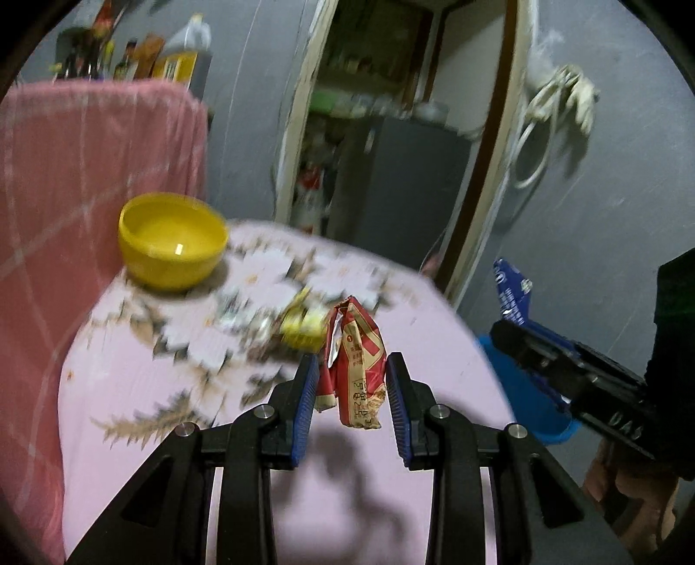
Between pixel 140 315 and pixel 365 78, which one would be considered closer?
pixel 140 315

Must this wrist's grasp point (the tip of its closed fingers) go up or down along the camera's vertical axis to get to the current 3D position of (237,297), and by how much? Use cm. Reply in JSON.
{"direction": "up", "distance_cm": 2.9}

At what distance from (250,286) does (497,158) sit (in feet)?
3.059

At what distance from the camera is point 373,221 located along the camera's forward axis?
46.51 inches

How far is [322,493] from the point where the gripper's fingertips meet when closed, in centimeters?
9.8

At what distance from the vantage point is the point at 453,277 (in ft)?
3.412

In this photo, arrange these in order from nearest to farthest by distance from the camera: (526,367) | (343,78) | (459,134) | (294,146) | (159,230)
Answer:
(526,367), (159,230), (294,146), (459,134), (343,78)

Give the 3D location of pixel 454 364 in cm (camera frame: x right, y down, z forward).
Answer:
(12.0, 8.2, 28.2)

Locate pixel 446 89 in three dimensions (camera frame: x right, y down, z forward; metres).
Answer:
(0.622, -1.301, 1.252)

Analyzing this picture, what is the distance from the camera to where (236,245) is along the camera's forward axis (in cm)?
35.2

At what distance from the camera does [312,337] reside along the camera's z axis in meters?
0.216

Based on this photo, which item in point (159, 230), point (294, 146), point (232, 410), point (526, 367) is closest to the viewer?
point (526, 367)

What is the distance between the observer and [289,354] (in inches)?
9.46

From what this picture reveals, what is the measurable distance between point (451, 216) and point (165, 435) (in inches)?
54.15

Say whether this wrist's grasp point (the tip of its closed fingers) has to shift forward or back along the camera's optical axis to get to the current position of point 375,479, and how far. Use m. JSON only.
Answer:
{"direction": "forward", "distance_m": 0.025}

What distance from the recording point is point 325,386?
117 mm

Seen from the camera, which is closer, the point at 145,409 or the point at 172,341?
the point at 145,409

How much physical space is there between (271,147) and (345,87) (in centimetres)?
147.6

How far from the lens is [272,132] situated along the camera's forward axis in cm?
59.0

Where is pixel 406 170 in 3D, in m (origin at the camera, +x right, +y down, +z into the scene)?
(0.256, -0.541, 1.075)

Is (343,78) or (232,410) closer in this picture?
(232,410)

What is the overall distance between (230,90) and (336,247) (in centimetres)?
53.4

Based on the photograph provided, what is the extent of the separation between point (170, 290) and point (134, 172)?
0.176 m

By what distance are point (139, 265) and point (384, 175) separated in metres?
1.050

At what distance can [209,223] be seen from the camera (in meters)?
0.305

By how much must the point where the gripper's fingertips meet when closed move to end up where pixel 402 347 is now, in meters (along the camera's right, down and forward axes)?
(0.060, 0.025, 0.157)

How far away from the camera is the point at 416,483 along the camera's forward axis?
6.13 inches
